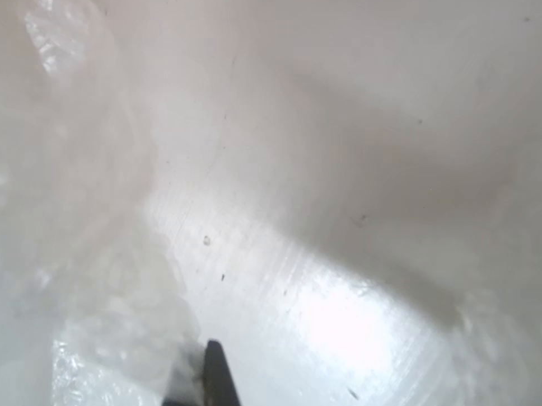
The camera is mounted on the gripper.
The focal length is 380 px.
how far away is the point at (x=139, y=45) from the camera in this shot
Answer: Somewhere near 4.4 in.
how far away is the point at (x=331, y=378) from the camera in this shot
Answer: Somewhere near 5.1 in.
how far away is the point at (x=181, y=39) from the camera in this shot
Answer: Somewhere near 4.3 in.
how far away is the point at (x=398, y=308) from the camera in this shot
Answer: Somewhere near 4.7 in.
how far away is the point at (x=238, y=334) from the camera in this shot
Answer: Somewhere near 5.3 in.
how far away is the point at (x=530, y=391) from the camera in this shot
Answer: Somewhere near 4.6 in.
